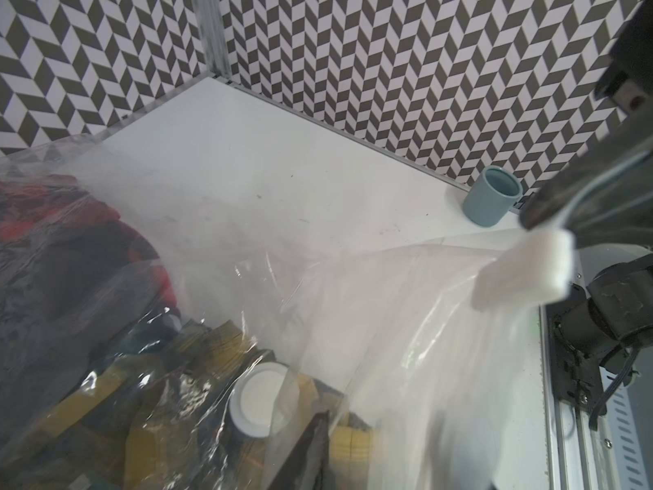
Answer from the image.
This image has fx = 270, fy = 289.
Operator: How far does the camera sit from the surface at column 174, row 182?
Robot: 0.441 meters
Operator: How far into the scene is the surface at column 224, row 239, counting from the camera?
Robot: 0.391 meters
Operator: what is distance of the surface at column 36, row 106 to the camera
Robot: 0.393 meters
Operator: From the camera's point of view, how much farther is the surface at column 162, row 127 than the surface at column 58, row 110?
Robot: 0.093 meters
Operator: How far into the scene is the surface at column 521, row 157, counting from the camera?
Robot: 0.493 meters
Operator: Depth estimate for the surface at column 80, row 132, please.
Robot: 0.442 meters
